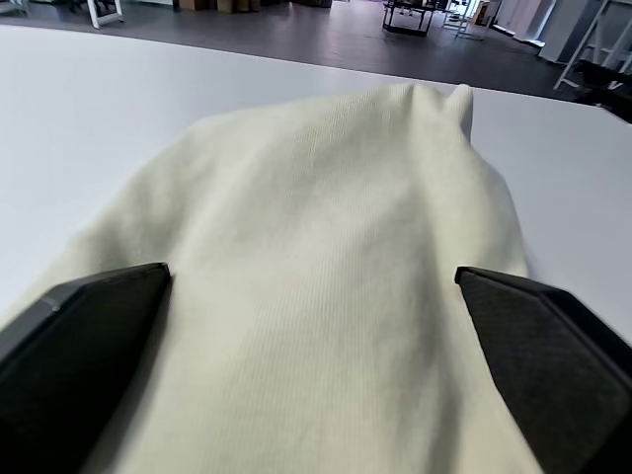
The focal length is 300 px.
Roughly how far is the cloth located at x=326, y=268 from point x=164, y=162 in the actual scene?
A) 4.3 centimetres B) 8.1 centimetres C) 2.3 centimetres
B
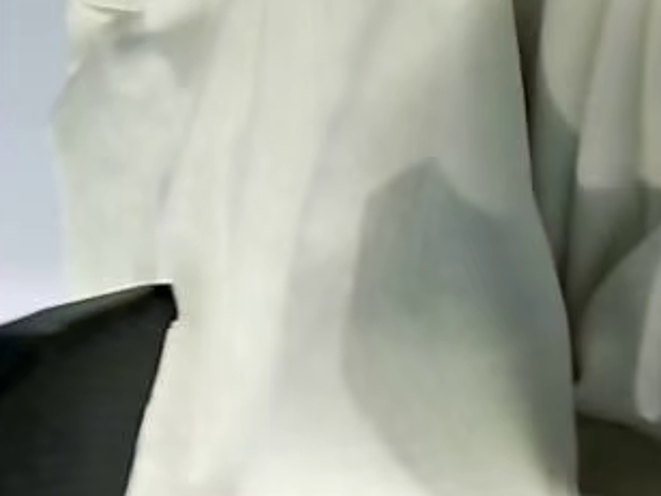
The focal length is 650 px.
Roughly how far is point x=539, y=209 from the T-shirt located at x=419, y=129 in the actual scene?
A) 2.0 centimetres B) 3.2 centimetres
A
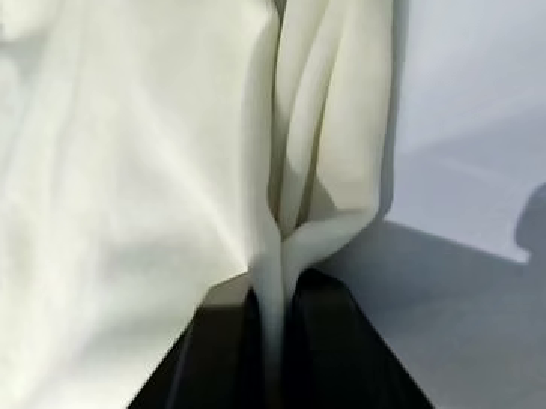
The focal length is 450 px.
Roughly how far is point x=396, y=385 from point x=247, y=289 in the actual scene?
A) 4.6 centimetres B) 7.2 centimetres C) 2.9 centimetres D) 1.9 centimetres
C
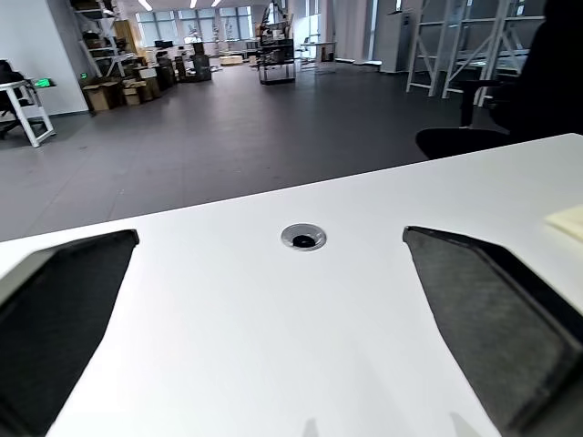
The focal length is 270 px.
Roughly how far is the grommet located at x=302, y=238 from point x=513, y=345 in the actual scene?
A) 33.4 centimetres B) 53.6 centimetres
A
